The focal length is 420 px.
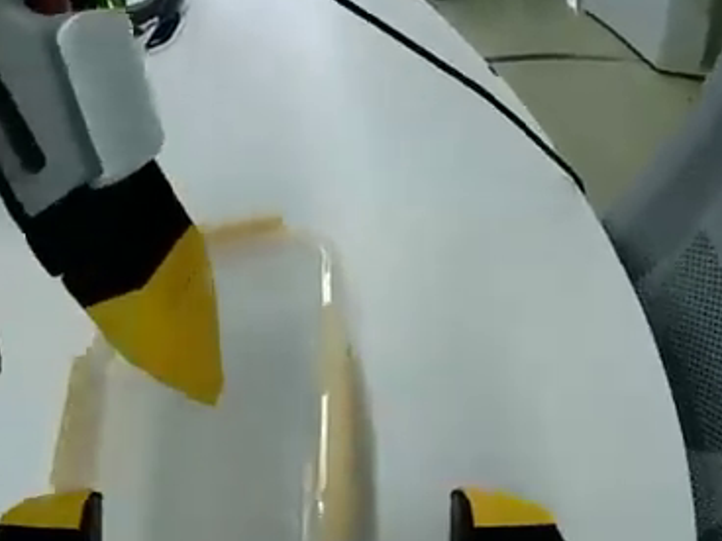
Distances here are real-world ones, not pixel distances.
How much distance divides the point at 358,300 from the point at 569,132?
1.655 meters

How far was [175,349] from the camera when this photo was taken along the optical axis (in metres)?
0.082

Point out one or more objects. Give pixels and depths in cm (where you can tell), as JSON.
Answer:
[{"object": "white table", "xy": [462, 200], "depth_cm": 26.8}, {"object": "clear container", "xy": [220, 475]}]

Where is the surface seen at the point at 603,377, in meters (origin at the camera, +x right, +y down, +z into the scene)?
(0.132, 0.053, 0.190)

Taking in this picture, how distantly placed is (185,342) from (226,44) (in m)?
0.541

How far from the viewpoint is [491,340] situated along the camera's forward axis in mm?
212

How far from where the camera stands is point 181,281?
7.8 cm

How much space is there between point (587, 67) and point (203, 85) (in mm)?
2126

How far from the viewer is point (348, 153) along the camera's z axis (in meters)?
0.310

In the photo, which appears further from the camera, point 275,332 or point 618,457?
point 275,332

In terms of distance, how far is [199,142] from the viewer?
0.356 metres

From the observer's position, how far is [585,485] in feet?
0.529

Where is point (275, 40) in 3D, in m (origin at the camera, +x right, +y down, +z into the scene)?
(-0.097, -0.296, 0.465)

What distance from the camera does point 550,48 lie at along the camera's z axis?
74.70 inches

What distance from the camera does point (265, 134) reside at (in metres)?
0.343

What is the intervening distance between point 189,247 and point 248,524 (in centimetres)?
15.9

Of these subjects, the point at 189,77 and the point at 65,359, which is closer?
the point at 65,359

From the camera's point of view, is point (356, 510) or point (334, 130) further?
point (334, 130)
